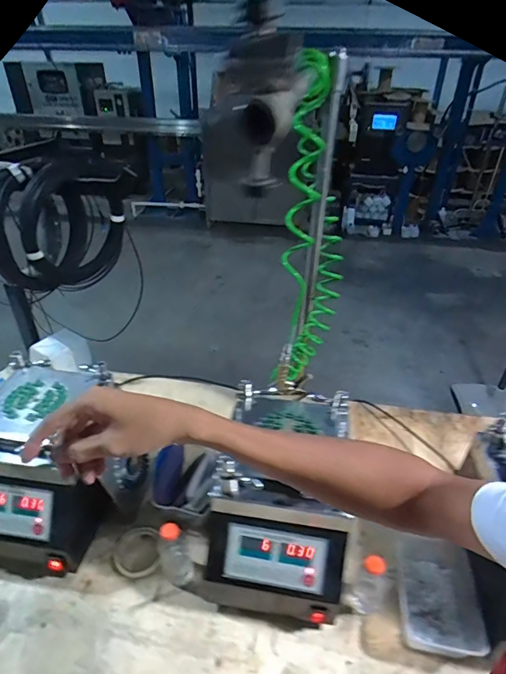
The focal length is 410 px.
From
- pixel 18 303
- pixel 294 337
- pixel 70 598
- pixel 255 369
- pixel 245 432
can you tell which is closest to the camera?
pixel 245 432

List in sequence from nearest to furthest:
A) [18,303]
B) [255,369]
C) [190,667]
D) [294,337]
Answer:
1. [190,667]
2. [294,337]
3. [18,303]
4. [255,369]

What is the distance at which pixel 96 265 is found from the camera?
118.9cm

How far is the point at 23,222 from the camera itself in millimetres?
955

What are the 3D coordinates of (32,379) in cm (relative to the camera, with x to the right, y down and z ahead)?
(-42.0, 8.1, 77.1)

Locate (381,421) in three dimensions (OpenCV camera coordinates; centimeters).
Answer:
(33.6, 22.0, 105.8)

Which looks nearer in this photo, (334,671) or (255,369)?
(334,671)

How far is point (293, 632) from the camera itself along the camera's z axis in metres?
0.679

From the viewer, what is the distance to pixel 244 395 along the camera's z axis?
2.472ft

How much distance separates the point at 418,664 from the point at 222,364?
1900 mm

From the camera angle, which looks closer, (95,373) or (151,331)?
(95,373)

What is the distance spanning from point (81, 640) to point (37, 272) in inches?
30.98

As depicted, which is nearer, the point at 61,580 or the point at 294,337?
the point at 61,580

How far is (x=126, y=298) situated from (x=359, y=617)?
1.778 meters

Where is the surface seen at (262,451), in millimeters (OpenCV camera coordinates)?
(9, 109, 384)

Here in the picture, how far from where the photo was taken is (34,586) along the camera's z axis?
73.1 centimetres

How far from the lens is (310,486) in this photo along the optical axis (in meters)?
0.397

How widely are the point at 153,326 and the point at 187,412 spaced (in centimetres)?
216.5

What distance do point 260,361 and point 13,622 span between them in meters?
1.720

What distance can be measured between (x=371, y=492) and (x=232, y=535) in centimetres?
33.1

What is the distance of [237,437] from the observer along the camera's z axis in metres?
0.384

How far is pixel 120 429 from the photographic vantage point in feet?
1.204

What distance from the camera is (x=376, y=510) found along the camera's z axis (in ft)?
1.303
